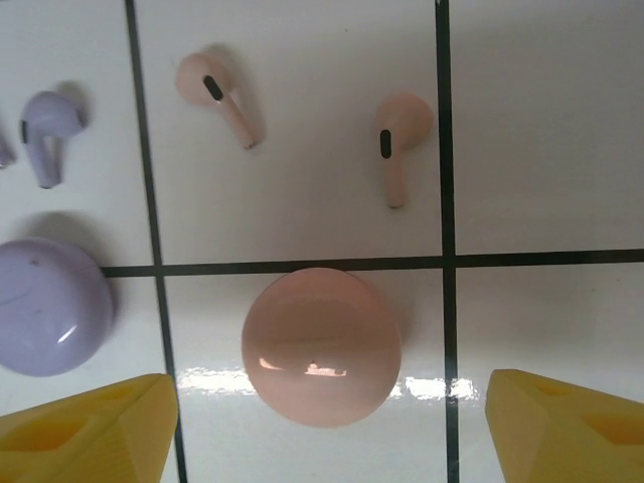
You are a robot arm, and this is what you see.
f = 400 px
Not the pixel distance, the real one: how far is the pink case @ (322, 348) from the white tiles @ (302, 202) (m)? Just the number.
0.05
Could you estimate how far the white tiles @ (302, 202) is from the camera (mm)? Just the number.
130
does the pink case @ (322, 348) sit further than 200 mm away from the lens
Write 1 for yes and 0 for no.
0
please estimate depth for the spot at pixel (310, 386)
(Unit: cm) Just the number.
12
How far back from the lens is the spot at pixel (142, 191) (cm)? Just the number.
14
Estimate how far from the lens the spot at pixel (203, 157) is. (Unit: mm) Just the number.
133
